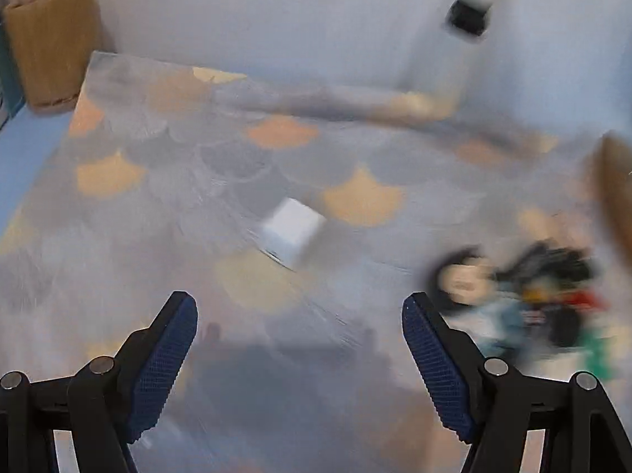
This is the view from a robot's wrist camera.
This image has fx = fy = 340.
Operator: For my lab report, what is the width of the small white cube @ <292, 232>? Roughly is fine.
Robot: 3cm
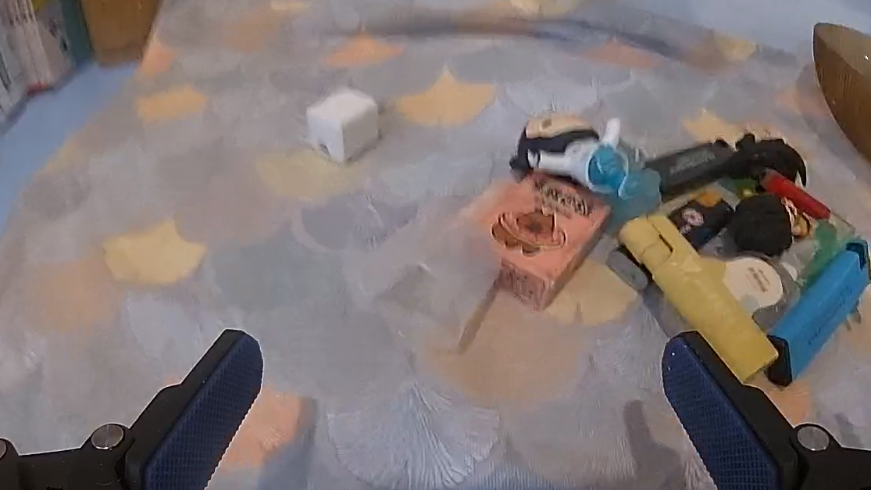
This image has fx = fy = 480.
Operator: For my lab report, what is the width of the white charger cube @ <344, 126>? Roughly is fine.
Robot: 4cm
